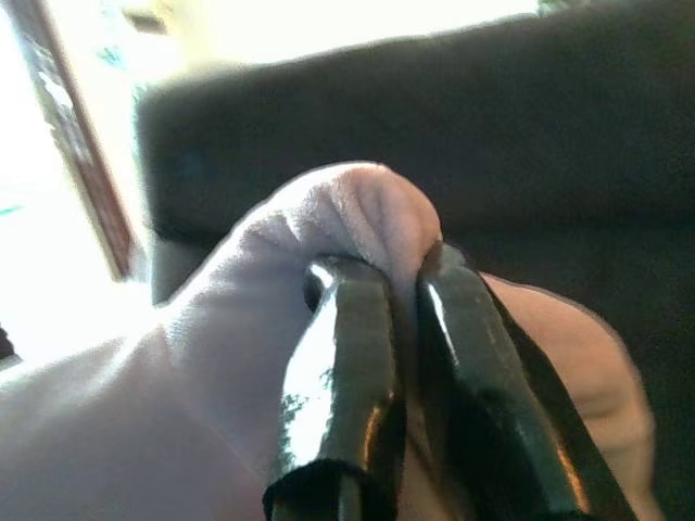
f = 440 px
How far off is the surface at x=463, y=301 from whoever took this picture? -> 6.8 cm
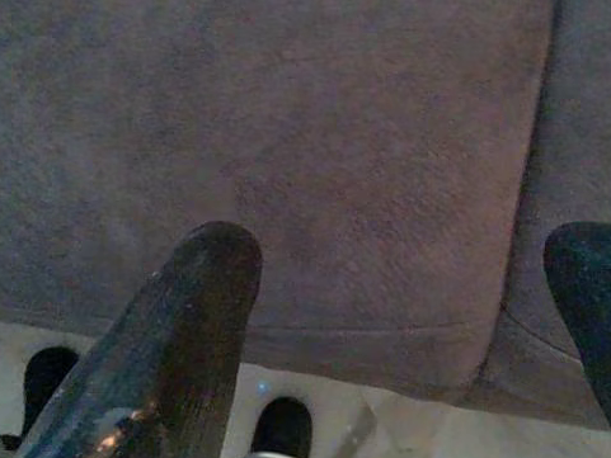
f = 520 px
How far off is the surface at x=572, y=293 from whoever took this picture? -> 8.7 cm
